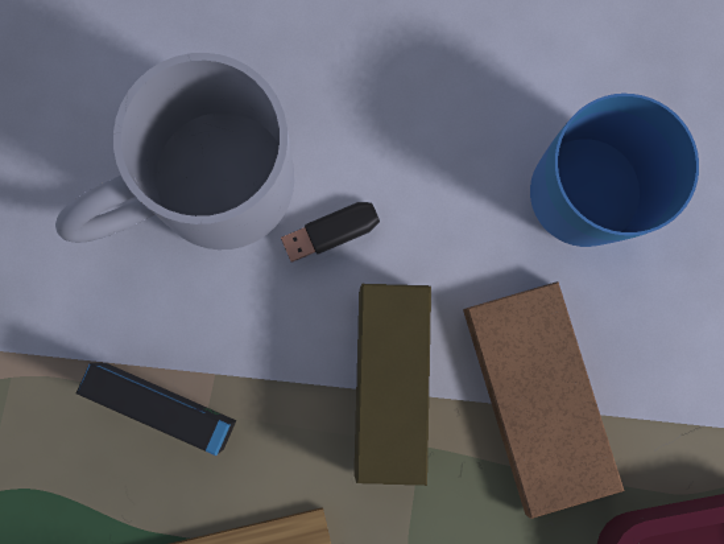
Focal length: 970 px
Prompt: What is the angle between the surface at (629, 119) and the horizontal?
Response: 87 degrees.

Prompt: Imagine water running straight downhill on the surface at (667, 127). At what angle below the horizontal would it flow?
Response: 88 degrees.

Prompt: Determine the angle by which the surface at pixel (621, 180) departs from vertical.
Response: 90 degrees.

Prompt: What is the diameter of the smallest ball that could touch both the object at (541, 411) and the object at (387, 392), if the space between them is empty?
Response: 1.8 centimetres.

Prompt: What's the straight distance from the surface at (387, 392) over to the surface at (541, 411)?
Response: 7.2 centimetres.

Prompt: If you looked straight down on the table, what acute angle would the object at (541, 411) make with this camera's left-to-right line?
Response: 74 degrees.

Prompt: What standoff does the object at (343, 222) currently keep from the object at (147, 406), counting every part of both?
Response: 7.4 centimetres.

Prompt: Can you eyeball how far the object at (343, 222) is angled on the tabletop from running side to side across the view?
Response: 23 degrees.

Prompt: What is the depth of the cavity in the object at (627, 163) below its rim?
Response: 5.9 centimetres.

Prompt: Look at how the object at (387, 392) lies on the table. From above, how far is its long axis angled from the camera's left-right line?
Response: 88 degrees.

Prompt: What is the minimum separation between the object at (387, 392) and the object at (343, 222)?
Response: 2.2 centimetres.

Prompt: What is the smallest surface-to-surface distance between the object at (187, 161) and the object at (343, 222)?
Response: 0.6 centimetres.

